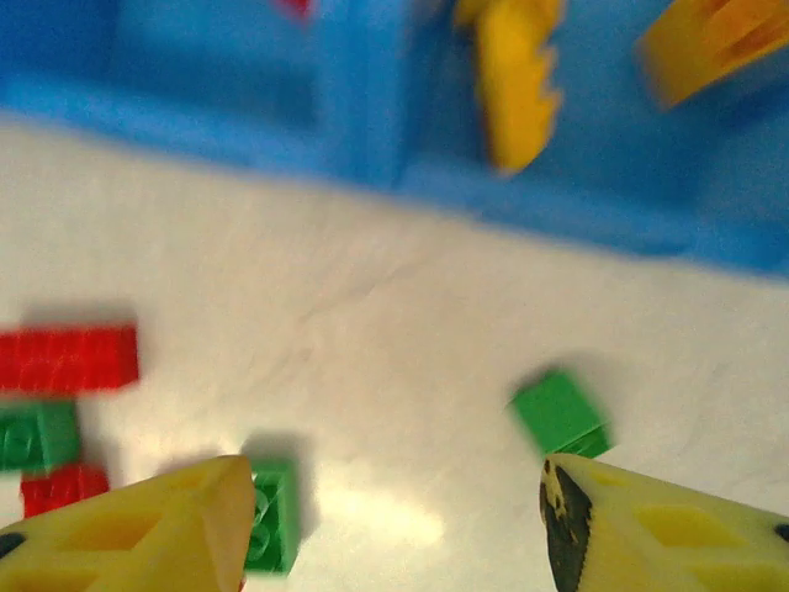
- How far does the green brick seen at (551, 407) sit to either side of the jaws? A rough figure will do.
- right: 0.07 m
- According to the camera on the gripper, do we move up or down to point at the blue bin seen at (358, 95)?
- up
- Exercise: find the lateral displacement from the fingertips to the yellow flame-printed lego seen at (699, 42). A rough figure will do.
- right: 0.11 m
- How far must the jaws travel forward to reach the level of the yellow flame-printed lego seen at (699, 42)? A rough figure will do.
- 0.13 m
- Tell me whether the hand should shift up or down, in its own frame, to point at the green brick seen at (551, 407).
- down
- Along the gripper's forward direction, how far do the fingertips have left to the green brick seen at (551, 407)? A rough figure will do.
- 0.10 m
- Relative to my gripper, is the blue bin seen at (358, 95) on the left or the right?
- left
